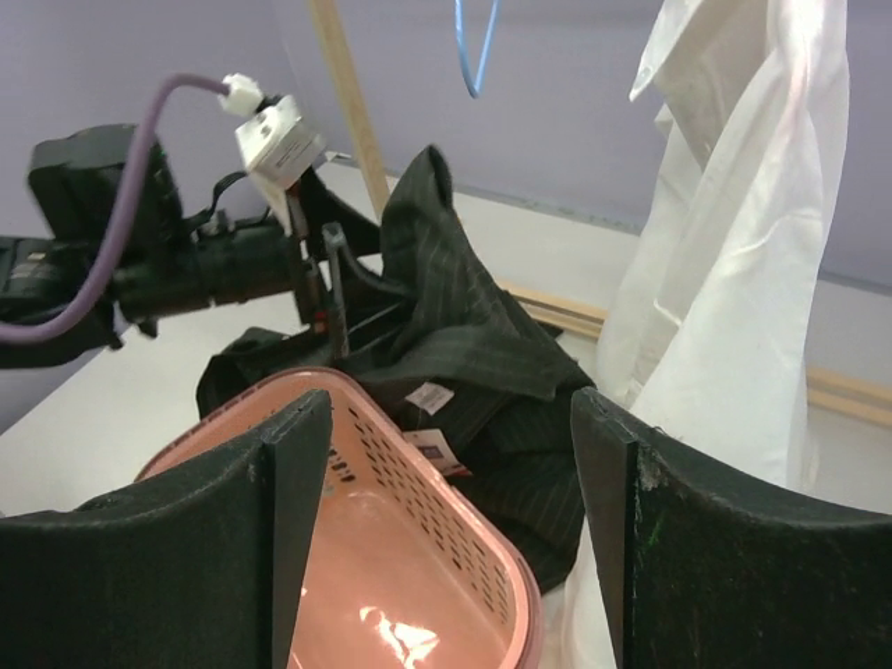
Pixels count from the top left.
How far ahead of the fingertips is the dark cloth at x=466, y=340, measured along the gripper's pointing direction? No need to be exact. Roughly 6 inches.
